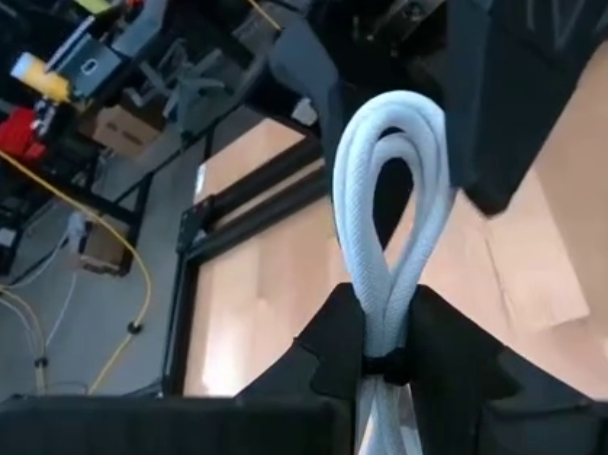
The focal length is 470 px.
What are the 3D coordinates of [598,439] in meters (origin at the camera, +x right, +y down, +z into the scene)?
(0.023, 0.016, 0.034)

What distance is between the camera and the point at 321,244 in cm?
43.9

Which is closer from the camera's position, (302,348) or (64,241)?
(302,348)

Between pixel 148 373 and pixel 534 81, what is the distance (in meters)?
2.319

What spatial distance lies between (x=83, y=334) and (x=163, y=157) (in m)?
1.202

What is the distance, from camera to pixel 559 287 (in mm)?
272

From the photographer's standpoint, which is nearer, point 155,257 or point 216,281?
point 216,281

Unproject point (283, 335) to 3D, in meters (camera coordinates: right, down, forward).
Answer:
(-0.017, 0.096, 0.423)

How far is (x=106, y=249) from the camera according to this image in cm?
288.6

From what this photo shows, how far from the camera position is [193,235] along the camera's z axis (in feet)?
1.863

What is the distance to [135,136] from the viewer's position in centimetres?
341.5

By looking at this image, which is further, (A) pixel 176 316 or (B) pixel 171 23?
(B) pixel 171 23

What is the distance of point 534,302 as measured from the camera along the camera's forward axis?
279 mm

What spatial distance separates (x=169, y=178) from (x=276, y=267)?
265.7cm

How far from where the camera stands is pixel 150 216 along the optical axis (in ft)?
9.572

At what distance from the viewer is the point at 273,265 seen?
0.474 meters
